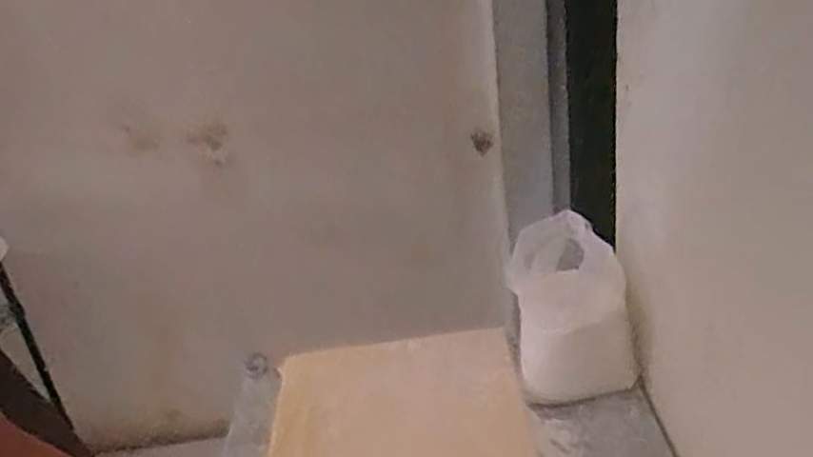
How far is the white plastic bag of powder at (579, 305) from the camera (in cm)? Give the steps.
Edges: (555, 213), (585, 398)
Real size ≈ 16.9 cm
Size in pixels = sqrt((585 - 555)^2 + (398 - 213)^2) = 187 px
Focal length ≈ 700 px
Distance = focal length * real size / size in pixels = 700 * 16.9 / 187 = 63.3 cm
